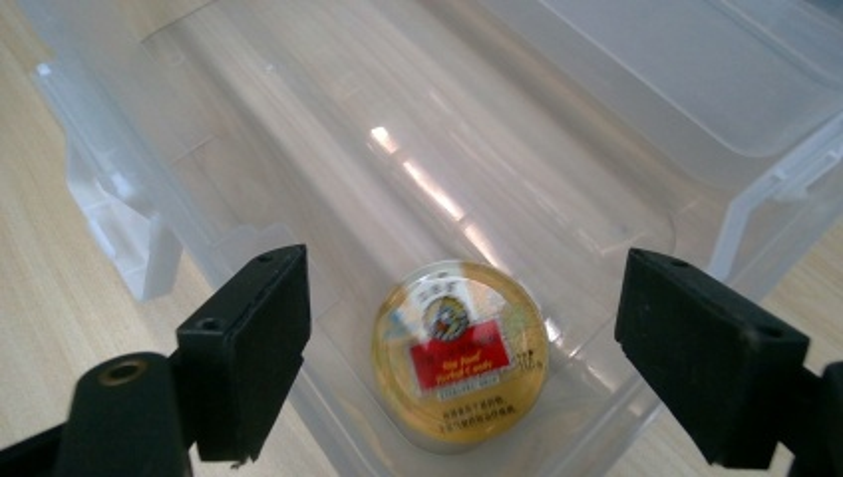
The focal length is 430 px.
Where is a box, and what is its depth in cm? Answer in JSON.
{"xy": [533, 136], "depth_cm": 24.7}
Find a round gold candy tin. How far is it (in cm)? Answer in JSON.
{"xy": [460, 338], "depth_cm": 16.3}
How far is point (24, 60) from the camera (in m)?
0.265
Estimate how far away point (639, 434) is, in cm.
19.0
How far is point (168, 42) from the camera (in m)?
0.271
